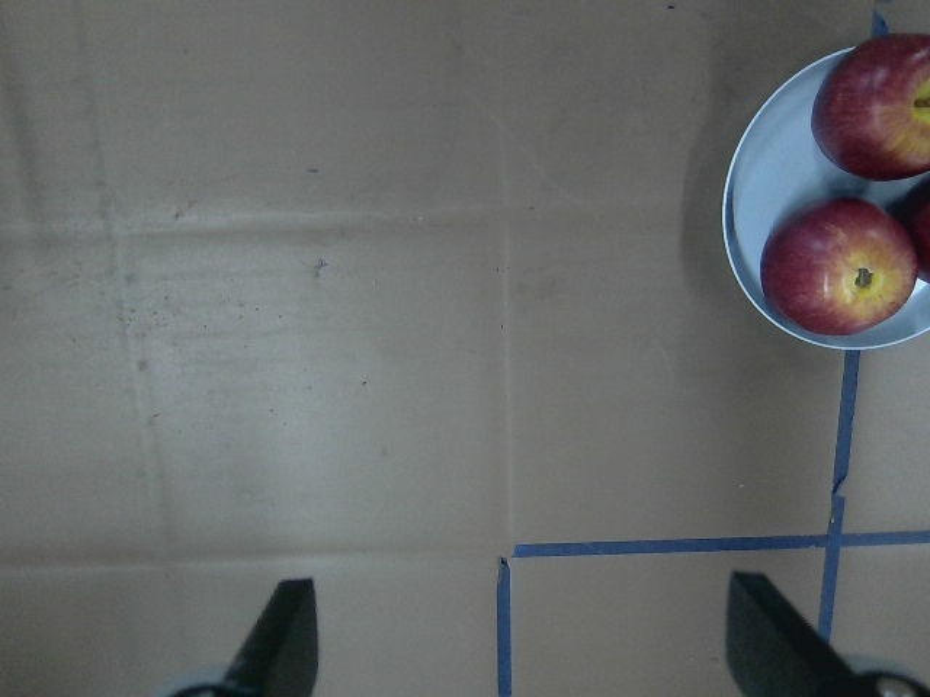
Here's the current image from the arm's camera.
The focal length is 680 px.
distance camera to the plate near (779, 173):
418 mm.
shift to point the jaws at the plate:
179 mm right, 140 mm up.
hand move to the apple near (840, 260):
190 mm right, 85 mm up, 219 mm forward.
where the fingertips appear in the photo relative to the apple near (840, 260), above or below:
Below.
